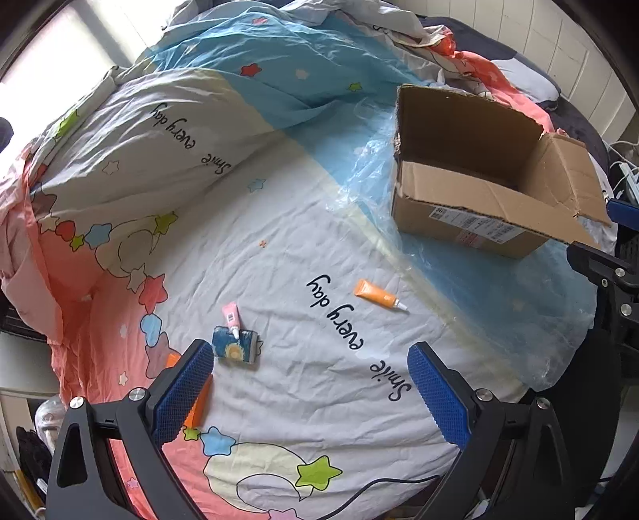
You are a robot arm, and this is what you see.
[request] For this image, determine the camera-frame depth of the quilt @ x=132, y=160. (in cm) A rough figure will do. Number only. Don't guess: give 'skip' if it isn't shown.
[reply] 31
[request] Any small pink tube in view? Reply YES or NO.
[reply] YES.
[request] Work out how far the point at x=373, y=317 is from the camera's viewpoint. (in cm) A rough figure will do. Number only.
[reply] 32
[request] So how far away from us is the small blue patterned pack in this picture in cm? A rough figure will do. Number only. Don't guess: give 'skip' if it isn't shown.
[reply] 32
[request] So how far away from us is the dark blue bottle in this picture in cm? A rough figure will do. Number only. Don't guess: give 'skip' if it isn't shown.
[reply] skip
